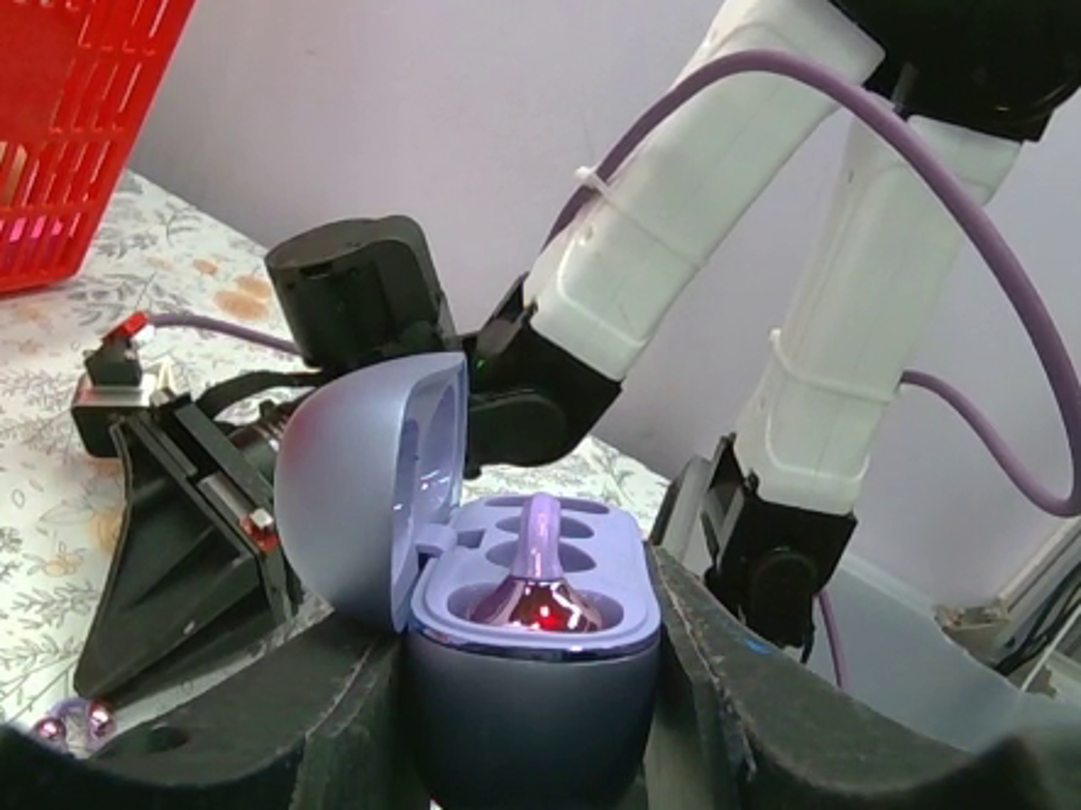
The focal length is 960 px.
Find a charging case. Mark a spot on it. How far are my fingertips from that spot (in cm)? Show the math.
Where the fingertips would meet: at (539, 563), depth ~ 14.9 cm
Charging case: at (527, 720), depth ~ 9.2 cm
Ahead = object depth - fingertip depth = 9.2 - 14.9 = -5.7 cm
Right of the fingertips ~ -0.1 cm
Down from the fingertips ~ 0.8 cm
Total distance = sqrt(ahead**2 + right**2 + down**2) = sqrt((-5.7)**2 + (-0.1)**2 + 0.8**2) = 5.8 cm
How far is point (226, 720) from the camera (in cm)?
8.0
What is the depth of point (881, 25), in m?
0.360
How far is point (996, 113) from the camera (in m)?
0.378
